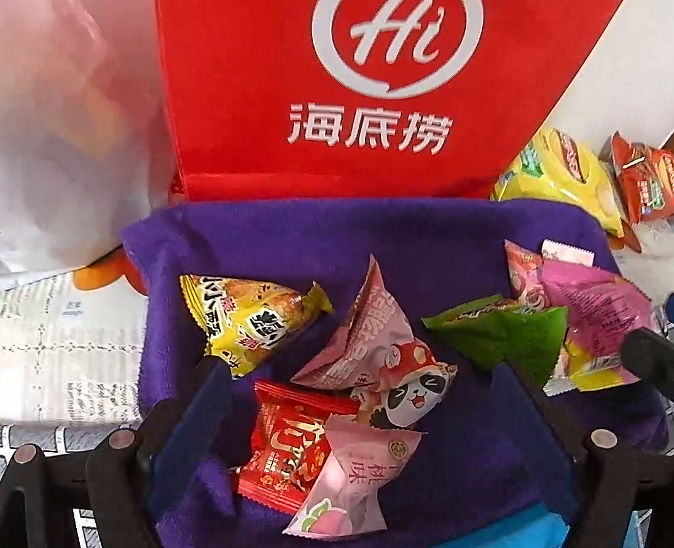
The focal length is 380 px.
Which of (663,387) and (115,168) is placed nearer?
(663,387)

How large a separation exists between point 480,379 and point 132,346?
0.220 m

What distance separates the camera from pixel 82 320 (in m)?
0.205

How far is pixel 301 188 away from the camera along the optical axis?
236 millimetres

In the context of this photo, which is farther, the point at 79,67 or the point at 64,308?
the point at 64,308

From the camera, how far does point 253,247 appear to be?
231mm

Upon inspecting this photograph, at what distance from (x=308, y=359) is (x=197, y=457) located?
0.405 ft

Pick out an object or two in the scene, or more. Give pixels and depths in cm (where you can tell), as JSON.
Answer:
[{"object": "white plastic bag", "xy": [0, 79]}, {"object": "magenta packet", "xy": [596, 313], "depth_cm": 20.6}, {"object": "purple cloth", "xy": [308, 239], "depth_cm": 24.1}, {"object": "green packet", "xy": [498, 334], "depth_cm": 20.7}, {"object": "yellow packet", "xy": [252, 319], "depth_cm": 17.4}, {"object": "tall red bag", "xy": [369, 18], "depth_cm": 14.2}]

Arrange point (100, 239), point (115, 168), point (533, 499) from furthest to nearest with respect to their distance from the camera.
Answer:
point (100, 239), point (115, 168), point (533, 499)

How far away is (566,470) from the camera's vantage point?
62mm

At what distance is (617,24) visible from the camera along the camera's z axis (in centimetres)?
24.1

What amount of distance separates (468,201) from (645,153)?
1.130ft

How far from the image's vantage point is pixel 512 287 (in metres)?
0.264

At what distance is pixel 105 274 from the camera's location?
8.80 inches

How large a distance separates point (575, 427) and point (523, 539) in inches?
4.43

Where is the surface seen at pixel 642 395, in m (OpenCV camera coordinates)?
(0.230, 0.097, 0.208)

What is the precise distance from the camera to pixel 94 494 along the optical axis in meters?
0.054

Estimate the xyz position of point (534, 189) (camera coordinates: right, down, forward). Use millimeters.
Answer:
(168, -71, 286)
